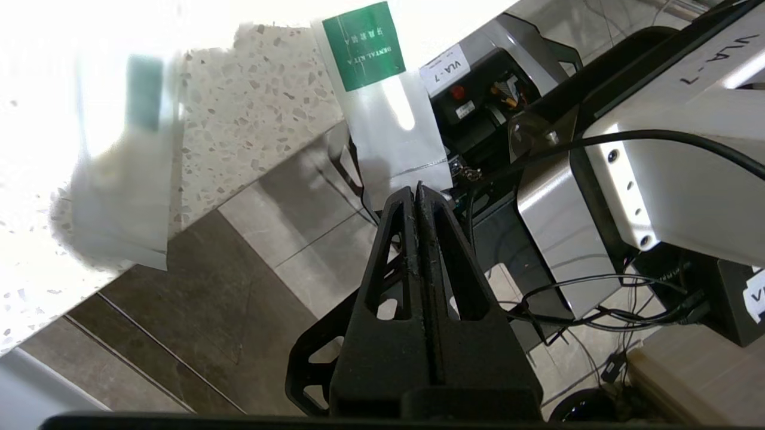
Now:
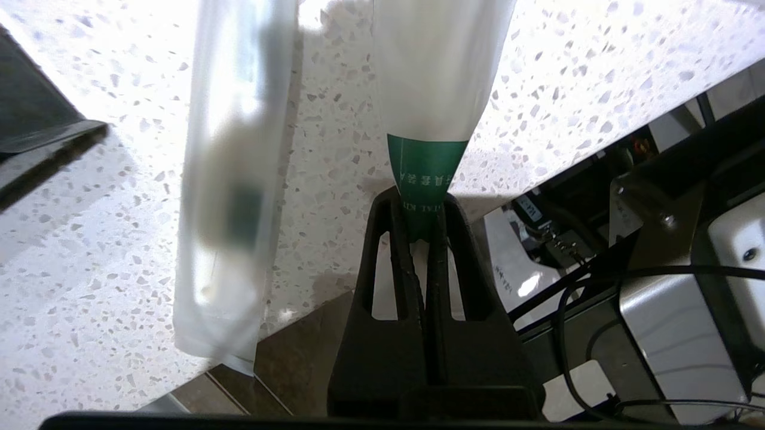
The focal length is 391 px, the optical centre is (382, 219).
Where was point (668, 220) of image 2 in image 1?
[552, 135]
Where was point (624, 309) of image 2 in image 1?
[522, 211]
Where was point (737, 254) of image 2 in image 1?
[603, 156]
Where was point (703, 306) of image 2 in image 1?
[582, 202]
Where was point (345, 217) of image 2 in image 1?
[254, 91]
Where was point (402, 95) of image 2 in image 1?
out of view
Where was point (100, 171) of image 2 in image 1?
out of view
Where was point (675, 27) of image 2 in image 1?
out of view
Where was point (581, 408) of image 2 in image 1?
hidden
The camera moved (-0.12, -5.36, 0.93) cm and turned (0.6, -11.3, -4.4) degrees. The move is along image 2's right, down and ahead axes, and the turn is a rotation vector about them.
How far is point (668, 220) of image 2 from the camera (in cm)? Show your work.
Same point in image 1: (552, 135)
Lens distortion: small
With the camera's turn undone = (552, 135) rotated by (-0.6, 11.3, 4.4) degrees = (660, 148)
Shift in y = 148 - 220 = -72 px
Pixels from centre = 148 - 219 = -71 px
Depth = (focal length * move down - pixels from centre * move ahead) / shift = (391 * (-5.36) - (-71) * 0.93) / (-72) = (-2095.76 - (-66.03)) / (-72) = -2029.73 / (-72) = 28.2 cm
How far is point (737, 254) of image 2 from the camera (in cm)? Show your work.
Same point in image 1: (603, 156)
Lens distortion: small
With the camera's turn undone = (603, 156) rotated by (-0.6, 11.3, 4.4) degrees = (724, 174)
Shift in y = 174 - 254 = -80 px
Pixels from centre = 174 - 219 = -45 px
Depth = (focal length * move down - pixels from centre * move ahead) / shift = (391 * (-5.36) - (-45) * 0.93) / (-80) = (-2095.76 - (-41.85)) / (-80) = -2053.91 / (-80) = 25.7 cm
